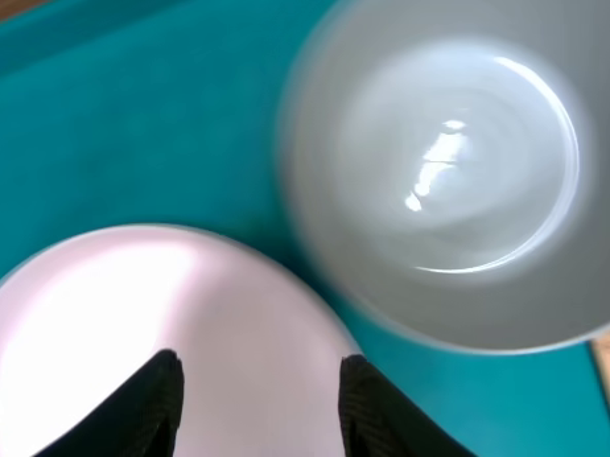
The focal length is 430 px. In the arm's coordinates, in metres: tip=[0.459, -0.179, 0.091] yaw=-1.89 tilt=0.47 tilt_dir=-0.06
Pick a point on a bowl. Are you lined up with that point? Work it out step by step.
Bowl: at (482, 147)
Where the gripper would land: (285, 306)
Offset right in the picture ≈ 0.075 m
Offset up in the picture ≈ 0.063 m
Picture right, in the arm's axes = (cos(yaw), sin(yaw)) = (cos(-1.89), sin(-1.89)) = (-0.314, -0.949)
Picture up, in the arm's axes = (-sin(yaw), cos(yaw)) = (0.949, -0.314)
Move = offset right × picture right + offset up × picture up = 0.075 × (-0.314, -0.949) + 0.063 × (0.949, -0.314) = (0.036, -0.091) m
Goal = tip + move = (0.459, -0.179) + (0.036, -0.091) = (0.495, -0.270) m
Distance to move = √(0.036² + (-0.091)²) = 0.098 m
Lined up (within 0.02 m)? 0.098 ≥ 0.02, so no
